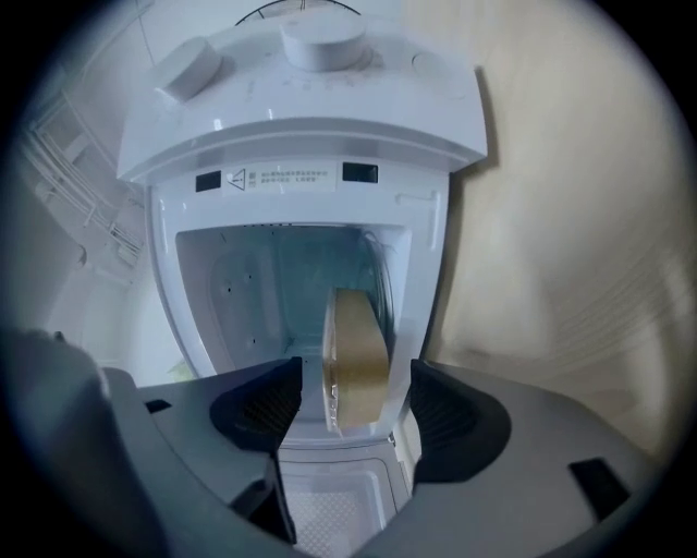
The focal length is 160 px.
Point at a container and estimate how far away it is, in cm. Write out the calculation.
Pixel: (356, 359)
Endpoints: (322, 360), (389, 360)
Size in the image = 389 − 322 = 67 px
True size ≈ 5.0 cm
Depth = focal length × true size / size in the image = 160 × 5.0 / 67 = 11.9 cm
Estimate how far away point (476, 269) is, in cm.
10.8
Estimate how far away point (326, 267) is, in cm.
37.8
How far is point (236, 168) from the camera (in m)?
0.081
